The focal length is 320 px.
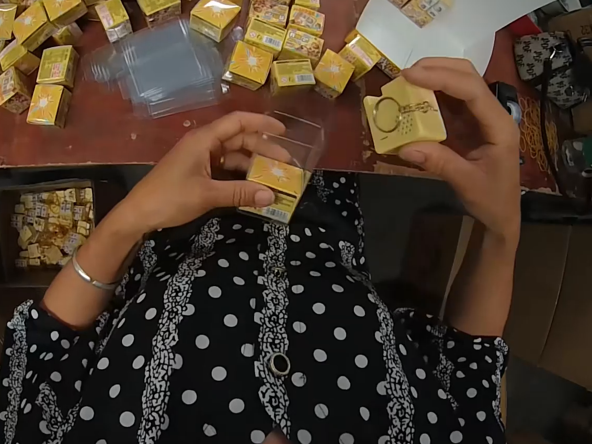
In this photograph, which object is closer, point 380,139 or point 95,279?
point 380,139

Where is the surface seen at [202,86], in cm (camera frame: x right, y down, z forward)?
(-11.5, -17.2, 37.3)

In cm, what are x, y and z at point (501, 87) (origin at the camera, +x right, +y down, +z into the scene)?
(36.5, -22.8, 44.5)

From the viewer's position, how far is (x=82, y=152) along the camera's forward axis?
0.34m

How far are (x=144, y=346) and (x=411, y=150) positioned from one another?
228mm

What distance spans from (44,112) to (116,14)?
15.4 centimetres

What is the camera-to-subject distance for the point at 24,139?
313 mm

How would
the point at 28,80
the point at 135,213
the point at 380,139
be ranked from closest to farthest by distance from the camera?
the point at 380,139 < the point at 135,213 < the point at 28,80

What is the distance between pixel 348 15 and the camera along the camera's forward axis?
0.43 m

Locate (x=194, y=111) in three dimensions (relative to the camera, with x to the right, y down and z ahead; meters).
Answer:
(-0.126, -0.139, 0.376)

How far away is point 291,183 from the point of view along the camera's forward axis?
0.29 m

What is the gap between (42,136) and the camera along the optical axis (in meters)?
0.32

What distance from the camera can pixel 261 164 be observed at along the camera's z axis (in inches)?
11.67

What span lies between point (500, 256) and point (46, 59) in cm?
56.6

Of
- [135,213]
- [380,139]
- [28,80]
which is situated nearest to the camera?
[380,139]

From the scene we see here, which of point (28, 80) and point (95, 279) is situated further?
point (28, 80)

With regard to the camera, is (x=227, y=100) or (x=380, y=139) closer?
(x=380, y=139)

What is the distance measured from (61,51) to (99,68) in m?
0.06

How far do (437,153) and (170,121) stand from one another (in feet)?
1.03

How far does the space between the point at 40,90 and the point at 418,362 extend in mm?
518

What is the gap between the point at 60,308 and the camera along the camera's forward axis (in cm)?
26.4

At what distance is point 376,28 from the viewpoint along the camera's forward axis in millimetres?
443

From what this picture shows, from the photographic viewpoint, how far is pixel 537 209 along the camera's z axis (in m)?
1.19
